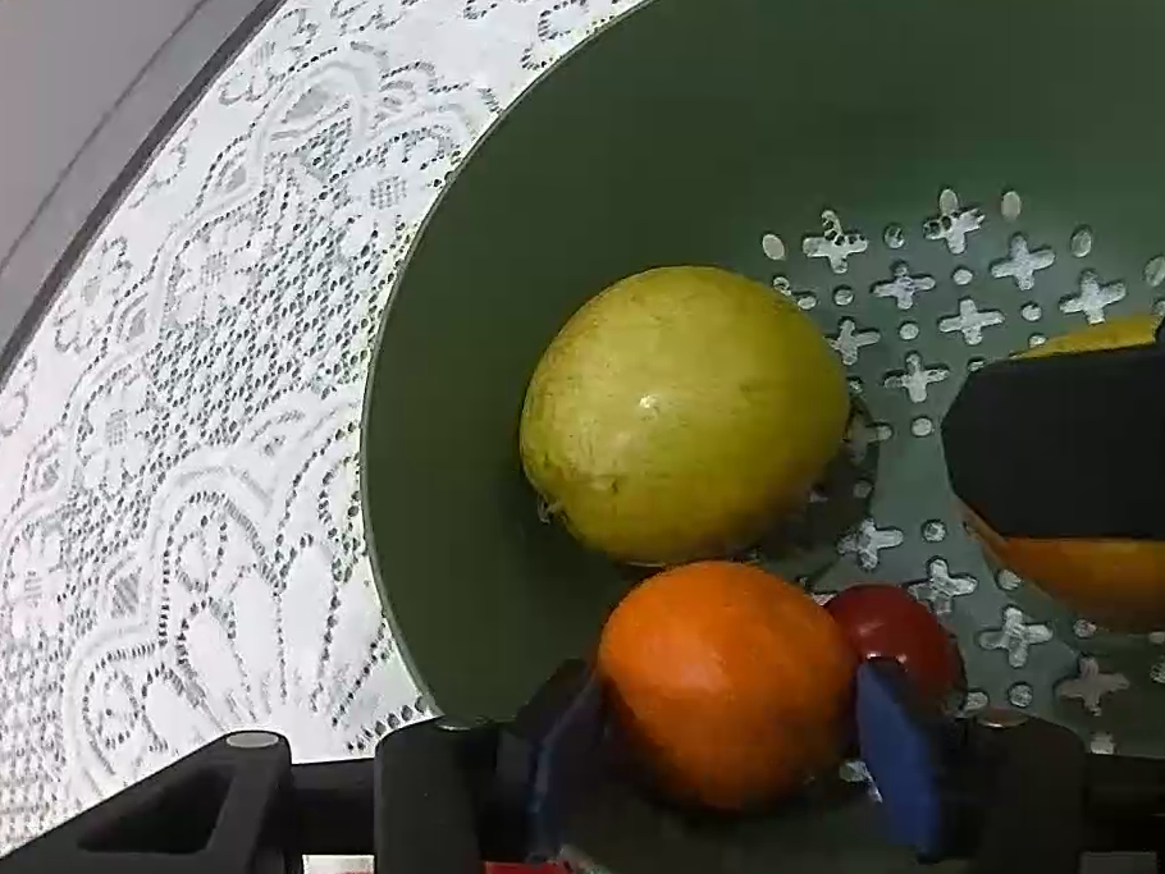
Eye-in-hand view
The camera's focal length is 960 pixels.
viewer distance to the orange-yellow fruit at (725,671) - 14 cm
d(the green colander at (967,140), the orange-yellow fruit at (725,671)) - 15 cm
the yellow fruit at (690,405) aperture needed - 6 cm
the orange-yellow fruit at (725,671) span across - 4 cm
